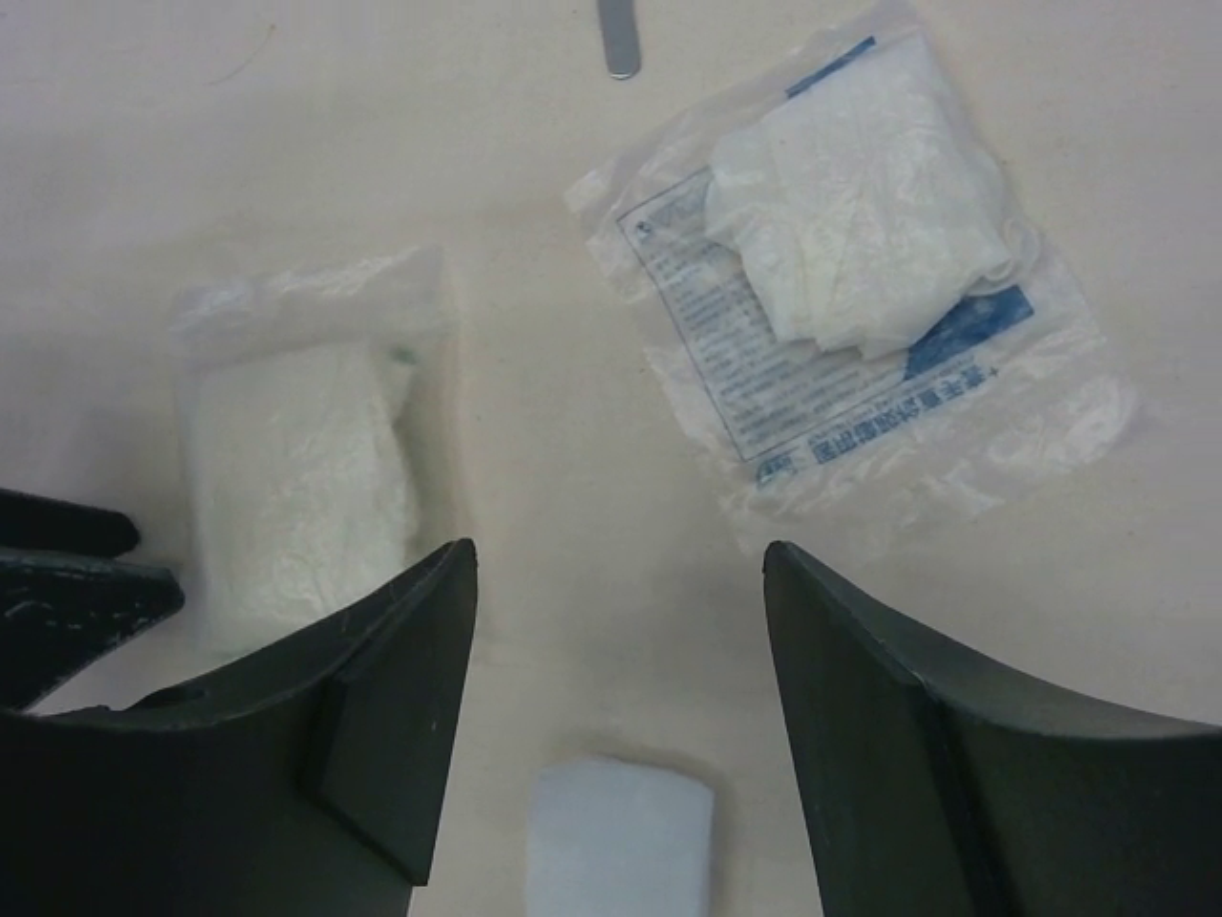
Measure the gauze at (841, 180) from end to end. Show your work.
Physical size ~ 6.8 cm
Edges: (794, 100), (929, 328)
Size in the image = sqrt((929 - 794)**2 + (328 - 100)**2) = 265 px
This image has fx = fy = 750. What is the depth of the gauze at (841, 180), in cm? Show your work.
Depth = focal length * physical size / size in the image = 750 * 6.8 / 265 = 19.2 cm
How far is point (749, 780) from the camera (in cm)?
19.7
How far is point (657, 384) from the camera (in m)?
0.21
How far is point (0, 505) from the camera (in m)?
0.22
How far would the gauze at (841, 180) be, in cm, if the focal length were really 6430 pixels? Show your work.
Depth = focal length * physical size / size in the image = 6430 * 6.8 / 265 = 165.0 cm
